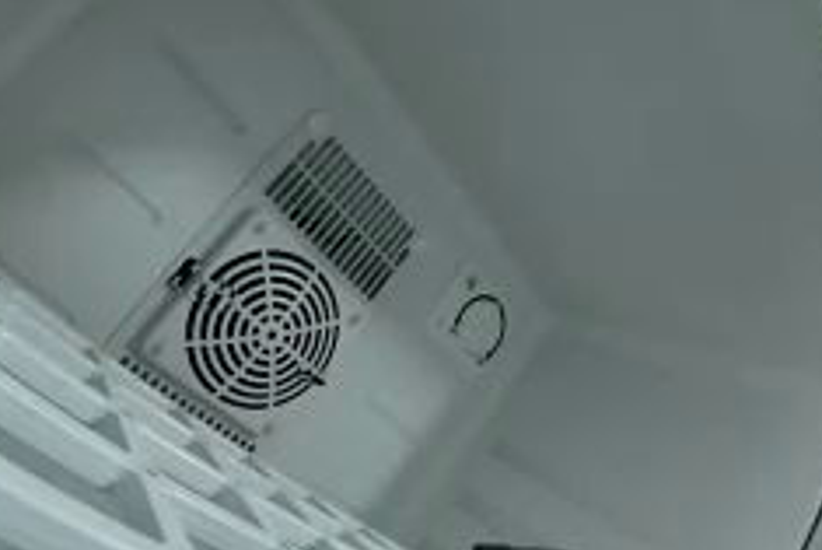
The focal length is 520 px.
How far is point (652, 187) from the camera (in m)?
0.203
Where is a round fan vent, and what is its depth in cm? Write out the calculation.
Location: (260, 334)
Endpoints: (262, 250), (262, 408)
Size in pixels = 408 - 250 = 158 px
True size ≈ 7.9 cm
Distance from the camera = focal length × true size / size in pixels = 520 × 7.9 / 158 = 26.0 cm
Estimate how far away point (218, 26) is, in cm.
22.3
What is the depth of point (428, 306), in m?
0.310
